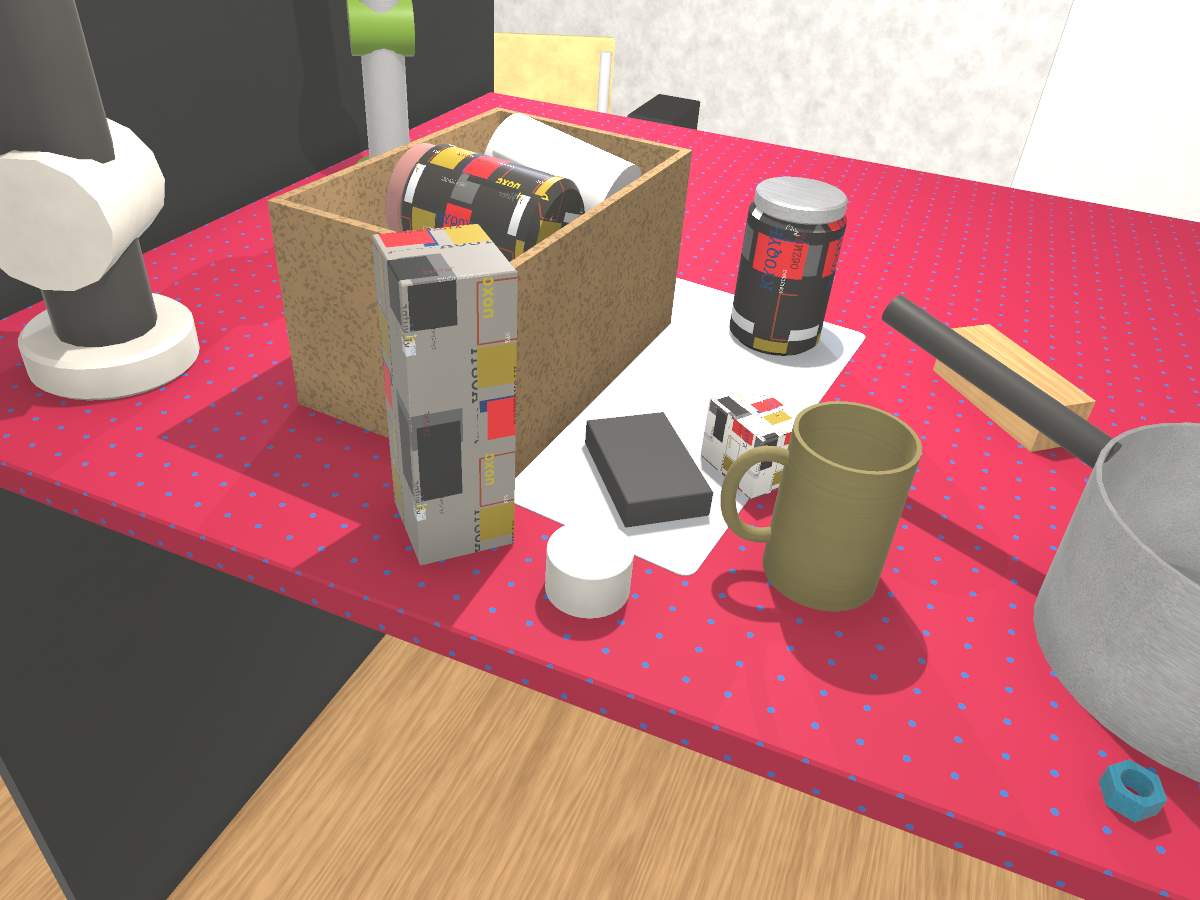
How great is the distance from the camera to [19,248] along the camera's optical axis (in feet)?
2.142

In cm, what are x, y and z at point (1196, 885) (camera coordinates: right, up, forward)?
(29.4, -21.5, 44.7)

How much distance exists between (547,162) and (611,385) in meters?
0.192

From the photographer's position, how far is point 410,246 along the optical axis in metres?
0.515

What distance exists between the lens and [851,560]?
558 millimetres

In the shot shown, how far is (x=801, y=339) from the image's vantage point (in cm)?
83.8

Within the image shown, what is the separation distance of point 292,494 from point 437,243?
0.757 ft

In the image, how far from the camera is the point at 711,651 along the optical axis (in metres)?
0.550

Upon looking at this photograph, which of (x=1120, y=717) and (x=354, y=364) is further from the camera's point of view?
(x=354, y=364)

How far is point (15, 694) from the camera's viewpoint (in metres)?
0.943

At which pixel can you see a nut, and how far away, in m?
(1137,782), 0.486 m

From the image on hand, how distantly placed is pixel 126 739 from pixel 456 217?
0.849 meters

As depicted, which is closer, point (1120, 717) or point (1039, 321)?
point (1120, 717)

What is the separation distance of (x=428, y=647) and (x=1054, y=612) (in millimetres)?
387

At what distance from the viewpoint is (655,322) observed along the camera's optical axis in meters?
0.847

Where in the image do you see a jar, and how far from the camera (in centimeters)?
(479,196), 65.6 centimeters

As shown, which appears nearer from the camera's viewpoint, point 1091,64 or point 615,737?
point 615,737

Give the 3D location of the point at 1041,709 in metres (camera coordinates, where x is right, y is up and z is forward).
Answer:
(0.258, -0.152, 0.530)

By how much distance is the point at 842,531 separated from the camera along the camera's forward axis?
1.789 ft
